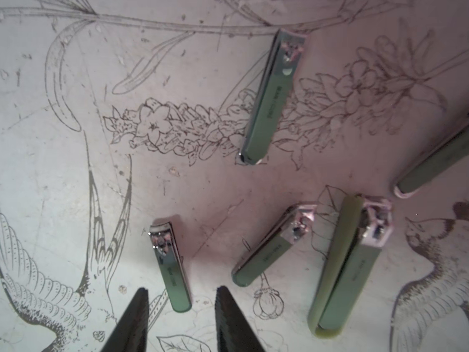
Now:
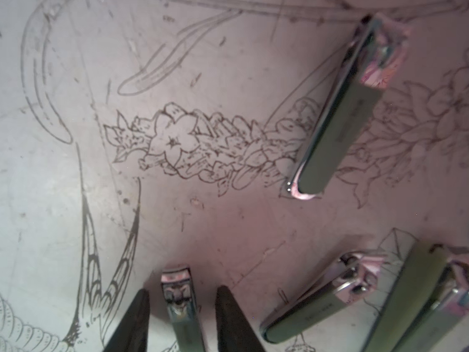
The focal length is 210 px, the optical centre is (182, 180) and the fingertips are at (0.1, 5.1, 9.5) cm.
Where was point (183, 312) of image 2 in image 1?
[167, 255]
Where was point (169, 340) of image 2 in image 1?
[160, 288]
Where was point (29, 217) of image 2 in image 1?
[50, 189]
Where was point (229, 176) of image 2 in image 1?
[196, 149]
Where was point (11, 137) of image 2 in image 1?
[37, 128]
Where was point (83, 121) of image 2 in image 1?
[88, 114]
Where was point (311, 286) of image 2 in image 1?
[266, 234]
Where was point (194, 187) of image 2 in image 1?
[171, 159]
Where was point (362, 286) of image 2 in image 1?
[300, 227]
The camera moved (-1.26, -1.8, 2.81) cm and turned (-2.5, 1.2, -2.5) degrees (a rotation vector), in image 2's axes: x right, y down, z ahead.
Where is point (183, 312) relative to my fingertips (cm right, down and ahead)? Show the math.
In image 1: (167, 255)
Lens distortion: small
Without the rotation = (167, 255) rotated by (2.5, -1.2, 2.5) degrees = (160, 244)
Parallax in y = 244 - 312 = -68 px
Pixels from centre = 244 - 180 = 64 px
Depth = (focal length · move down - pixels from centre · move ahead) / parallax = (210 · (-1.8) - 64 · 2.81) / (-68) = (-378 - 179.84) / (-68) = -557.84 / (-68) = 8.2 cm
Right of the camera ≈ 0.1 cm
Down from the camera ≈ 4.8 cm
Offset = (right, down, depth) - fingertips = (0.1, 4.8, 8.2) - (0.1, 5.1, 9.5) = (0.0, -0.3, -1.3) cm
Between the fingers? yes
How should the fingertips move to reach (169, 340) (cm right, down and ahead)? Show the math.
In image 1: (160, 288)
Lens distortion: small
Without the rotation = (160, 288) rotated by (2.5, -1.2, 2.5) degrees = (152, 276)
Parallax in y = 276 - 340 = -64 px
Pixels from centre = 276 - 180 = 96 px
Depth = (focal length · move down - pixels from centre · move ahead) / parallax = (210 · (-1.8) - 96 · 2.81) / (-64) = (-378 - 269.76) / (-64) = -647.76 / (-64) = 10.1 cm
Right of the camera ≈ -0.6 cm
Down from the camera ≈ 7.2 cm
Offset = (right, down, depth) - fingertips = (-0.6, 7.2, 10.1) - (0.1, 5.1, 9.5) = (-0.7, 2.1, 0.6) cm
Between the fingers? no
